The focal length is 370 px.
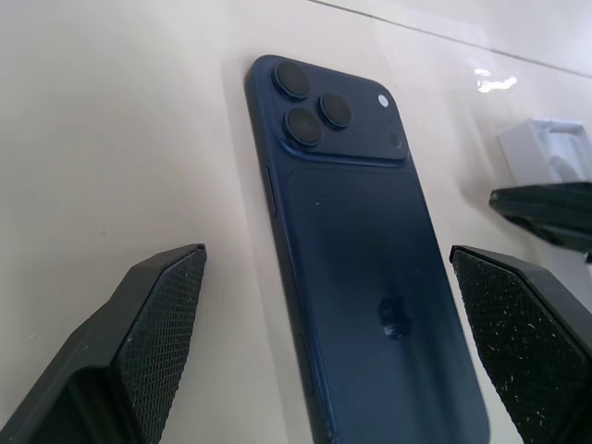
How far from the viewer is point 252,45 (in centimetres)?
14.2

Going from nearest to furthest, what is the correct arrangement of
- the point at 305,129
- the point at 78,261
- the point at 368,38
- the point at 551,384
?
1. the point at 551,384
2. the point at 78,261
3. the point at 305,129
4. the point at 368,38

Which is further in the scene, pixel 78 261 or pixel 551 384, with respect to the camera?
pixel 78 261

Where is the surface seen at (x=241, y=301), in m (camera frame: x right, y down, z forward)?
(-0.016, 0.023, 0.108)

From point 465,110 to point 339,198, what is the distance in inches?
5.63

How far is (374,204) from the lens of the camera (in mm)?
139

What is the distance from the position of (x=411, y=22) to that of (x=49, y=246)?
222mm

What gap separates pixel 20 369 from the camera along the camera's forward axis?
0.258ft

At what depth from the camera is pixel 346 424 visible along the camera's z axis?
0.10m

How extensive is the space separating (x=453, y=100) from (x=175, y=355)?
21.2cm

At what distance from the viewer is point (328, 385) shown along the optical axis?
10.3 cm

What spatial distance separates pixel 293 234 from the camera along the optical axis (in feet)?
0.37

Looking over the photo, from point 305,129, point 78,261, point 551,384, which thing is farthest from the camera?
point 305,129

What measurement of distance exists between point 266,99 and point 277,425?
0.10 metres

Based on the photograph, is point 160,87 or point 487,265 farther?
point 160,87

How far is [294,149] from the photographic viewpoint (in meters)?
0.12

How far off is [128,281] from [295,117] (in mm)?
81

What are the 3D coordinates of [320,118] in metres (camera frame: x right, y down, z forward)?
(0.009, -0.040, 0.136)

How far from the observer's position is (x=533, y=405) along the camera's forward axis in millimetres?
68

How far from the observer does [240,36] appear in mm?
140

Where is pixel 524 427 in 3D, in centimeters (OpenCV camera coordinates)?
(4.4, 3.9, 7.0)

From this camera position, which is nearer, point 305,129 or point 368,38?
point 305,129
